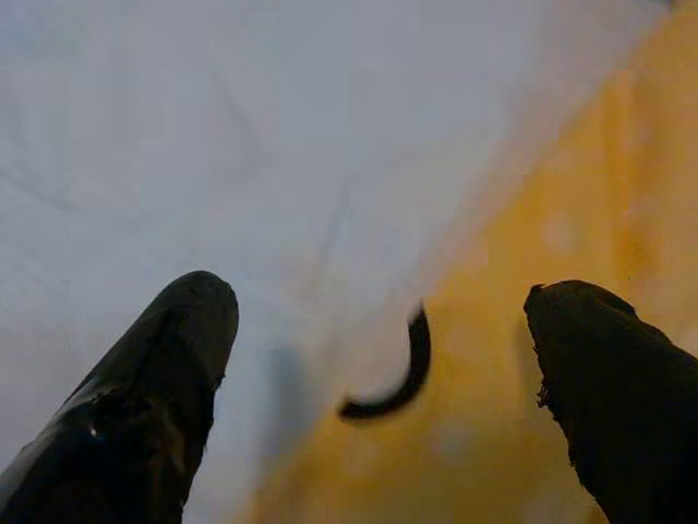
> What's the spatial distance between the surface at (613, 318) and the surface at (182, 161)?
Around 15.1 centimetres.
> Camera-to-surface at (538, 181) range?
Around 15.6 centimetres.
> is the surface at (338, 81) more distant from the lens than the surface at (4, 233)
Yes.
